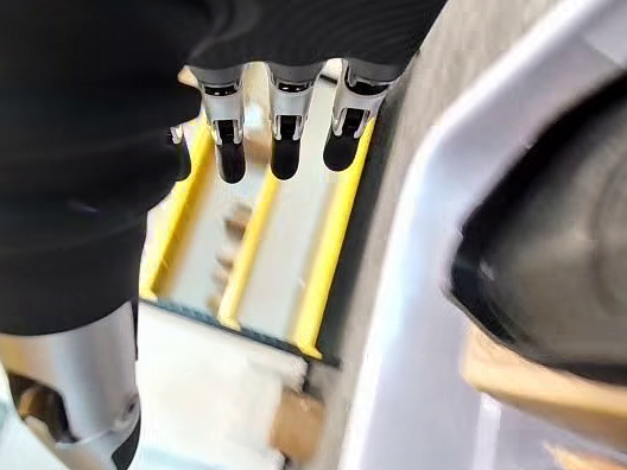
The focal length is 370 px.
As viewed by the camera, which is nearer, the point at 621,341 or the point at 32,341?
the point at 32,341

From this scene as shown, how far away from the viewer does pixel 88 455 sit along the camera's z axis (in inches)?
2.84

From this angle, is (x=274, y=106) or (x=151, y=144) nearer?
(x=151, y=144)

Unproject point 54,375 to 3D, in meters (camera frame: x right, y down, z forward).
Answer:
(-0.046, 0.025, 0.062)

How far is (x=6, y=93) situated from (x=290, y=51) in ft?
0.19

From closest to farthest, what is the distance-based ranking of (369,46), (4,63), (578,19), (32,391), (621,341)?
1. (4,63)
2. (32,391)
3. (369,46)
4. (621,341)
5. (578,19)

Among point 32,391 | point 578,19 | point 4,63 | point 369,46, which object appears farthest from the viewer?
point 578,19

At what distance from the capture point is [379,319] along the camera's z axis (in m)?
0.31

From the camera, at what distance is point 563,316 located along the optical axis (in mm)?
173

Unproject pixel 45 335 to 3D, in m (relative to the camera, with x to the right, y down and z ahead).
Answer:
(-0.044, 0.017, 0.058)

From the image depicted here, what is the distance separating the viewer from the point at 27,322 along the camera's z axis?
5.6 centimetres

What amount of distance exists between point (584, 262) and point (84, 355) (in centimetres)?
18.7

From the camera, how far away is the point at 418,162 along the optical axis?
1.051ft

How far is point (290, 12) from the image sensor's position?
0.230 ft

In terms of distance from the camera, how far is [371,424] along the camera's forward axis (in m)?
0.29

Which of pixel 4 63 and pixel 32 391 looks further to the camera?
pixel 32 391

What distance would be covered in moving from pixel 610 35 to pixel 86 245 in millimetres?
251

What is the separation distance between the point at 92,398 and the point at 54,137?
50 mm

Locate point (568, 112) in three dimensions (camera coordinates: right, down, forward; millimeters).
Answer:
(120, -59, 194)

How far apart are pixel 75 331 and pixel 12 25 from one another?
0.05 meters

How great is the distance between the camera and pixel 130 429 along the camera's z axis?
7.9 centimetres

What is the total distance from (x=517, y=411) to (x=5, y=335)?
322 mm

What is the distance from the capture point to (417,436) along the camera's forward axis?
0.30 metres
